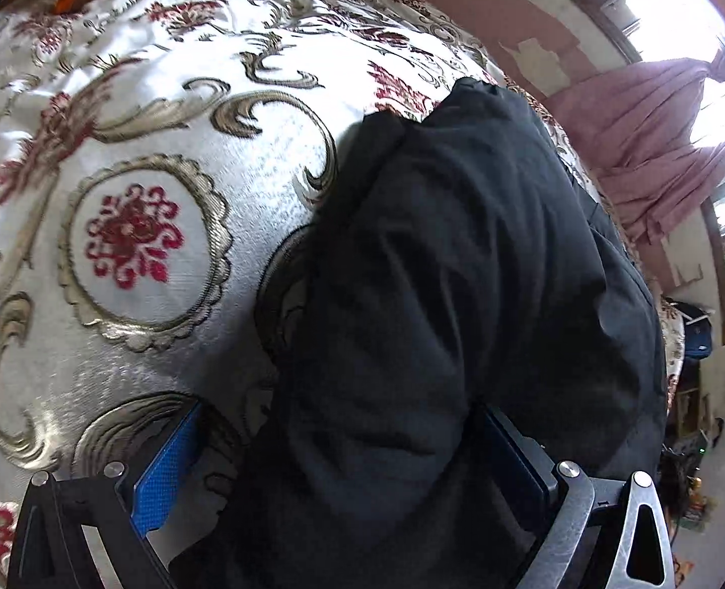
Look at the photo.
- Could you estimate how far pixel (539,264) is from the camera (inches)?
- Depth: 3.9 in.
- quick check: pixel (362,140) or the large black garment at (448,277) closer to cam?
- Closer: the large black garment at (448,277)
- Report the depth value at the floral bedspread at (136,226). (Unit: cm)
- That's 7.6 cm.
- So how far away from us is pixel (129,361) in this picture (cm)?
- Close to 7.2 cm.
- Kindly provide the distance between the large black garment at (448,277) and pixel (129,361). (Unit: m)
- Somewhere around 0.097 m.
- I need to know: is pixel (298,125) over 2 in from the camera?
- yes
